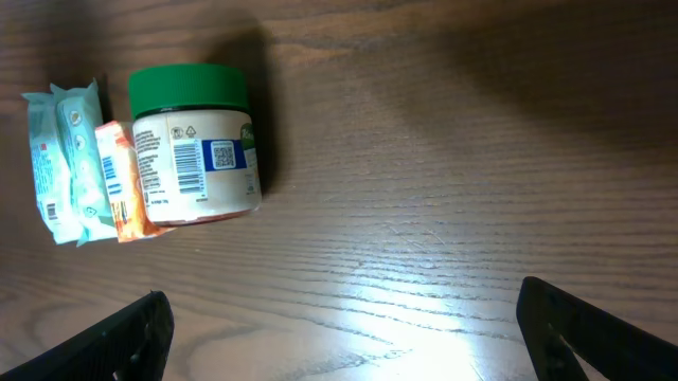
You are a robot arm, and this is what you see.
In terms of depth, which comes first from the camera: the spot at (656, 243) or the spot at (280, 194)?
The spot at (656, 243)
Tell me the distance from the viewpoint to the spot at (431, 131). (Unit: mm)
192 millimeters
depth from camera for the spot at (308, 271)
(Unit: mm)
230 millimeters
So how far away from us is the spot at (350, 89) in this picture in mm?
206 millimeters
What's the depth to the spot at (135, 76) in mm?
180 millimeters
Estimate the distance that separates the spot at (484, 204) and the spot at (431, 131). (Unit: mm)
49 millimeters
What is the distance between the camera and the spot at (484, 204) in mm?
186 millimeters
